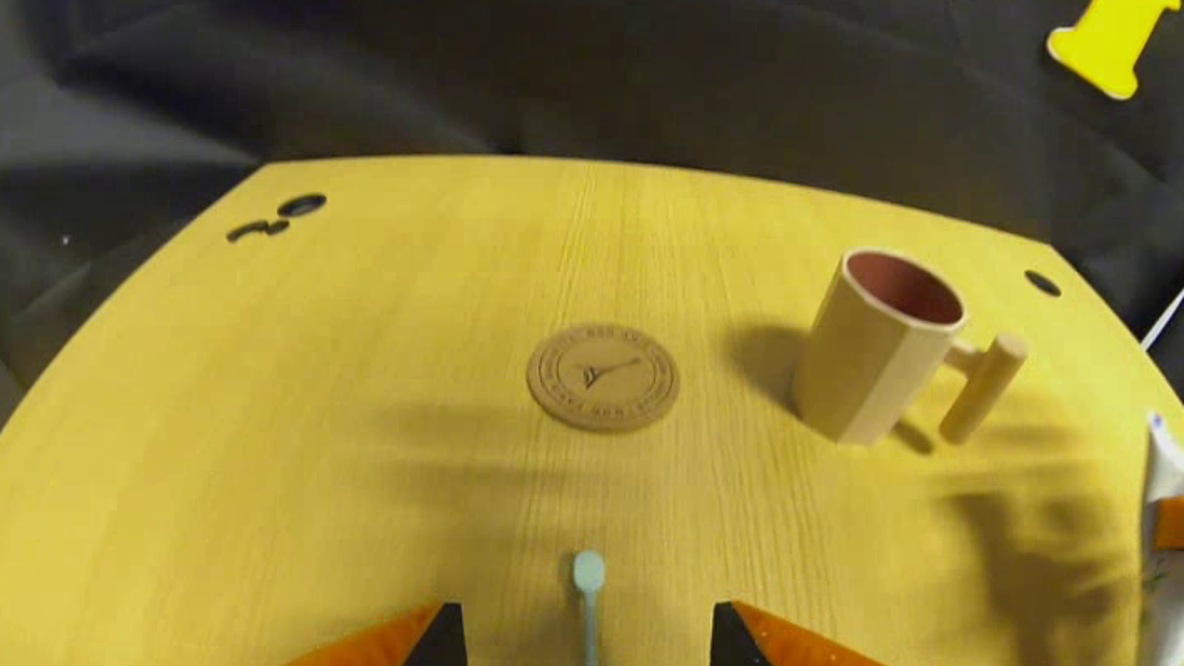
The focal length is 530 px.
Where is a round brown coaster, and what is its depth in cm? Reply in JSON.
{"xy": [601, 368], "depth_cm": 33.0}
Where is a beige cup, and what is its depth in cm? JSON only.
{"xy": [889, 321], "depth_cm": 23.1}
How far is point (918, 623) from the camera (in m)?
0.210
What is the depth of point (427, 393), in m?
0.304
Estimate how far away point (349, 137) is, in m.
0.491
